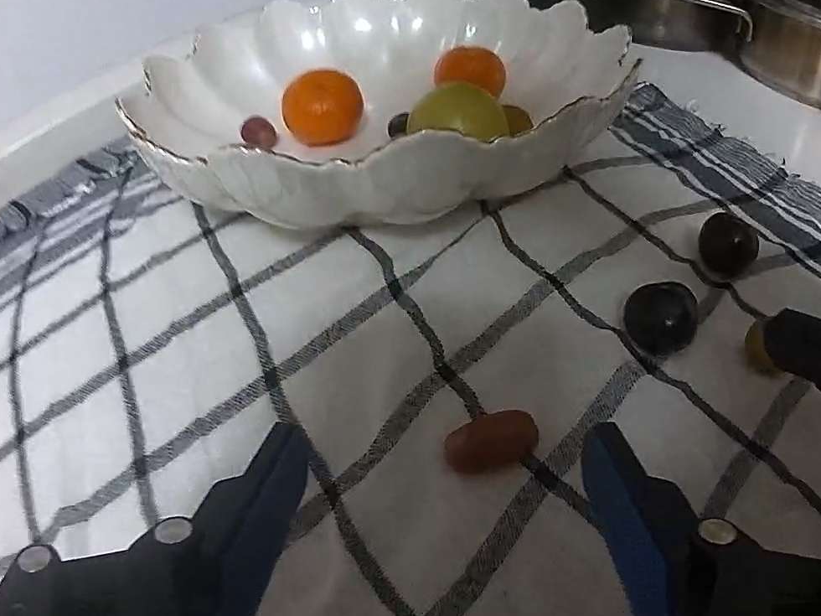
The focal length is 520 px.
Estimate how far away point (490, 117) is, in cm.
22.3
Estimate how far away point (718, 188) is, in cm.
25.7
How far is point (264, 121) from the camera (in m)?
0.285
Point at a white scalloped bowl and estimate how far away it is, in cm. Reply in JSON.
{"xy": [573, 77], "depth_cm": 28.0}
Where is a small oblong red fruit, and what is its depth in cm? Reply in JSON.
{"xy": [493, 440], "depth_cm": 14.9}
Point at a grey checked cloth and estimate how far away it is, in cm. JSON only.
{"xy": [103, 349], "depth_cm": 19.1}
